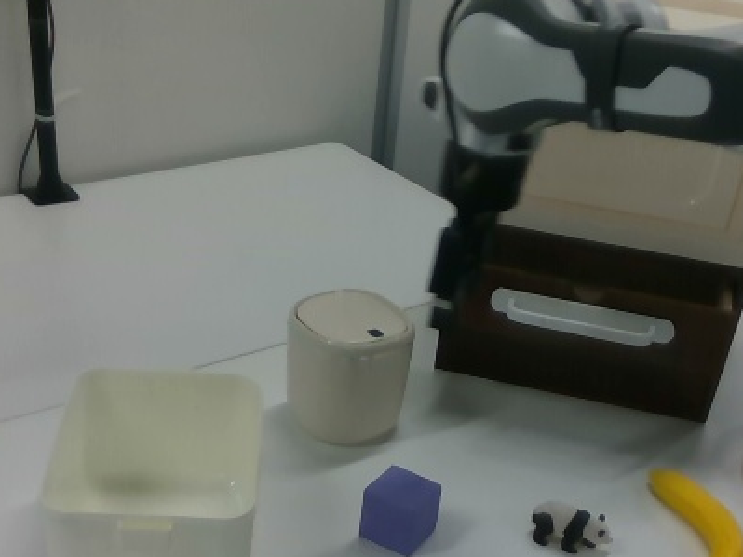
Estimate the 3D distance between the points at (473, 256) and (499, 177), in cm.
7.6
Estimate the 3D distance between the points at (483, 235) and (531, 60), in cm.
25.2
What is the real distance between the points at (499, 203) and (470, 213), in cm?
2.7
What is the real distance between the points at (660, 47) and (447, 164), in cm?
29.9
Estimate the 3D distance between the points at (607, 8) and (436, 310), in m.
0.310
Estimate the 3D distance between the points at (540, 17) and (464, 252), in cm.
24.3
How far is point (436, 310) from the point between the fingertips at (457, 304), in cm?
5.2
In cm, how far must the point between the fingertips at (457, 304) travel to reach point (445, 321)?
5.7
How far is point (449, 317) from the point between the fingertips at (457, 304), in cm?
5.9
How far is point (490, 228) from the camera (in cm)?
101.2
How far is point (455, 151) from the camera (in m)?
0.974
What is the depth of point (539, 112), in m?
0.791
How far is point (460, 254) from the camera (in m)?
0.976
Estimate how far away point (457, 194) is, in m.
0.987
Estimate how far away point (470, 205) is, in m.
0.985
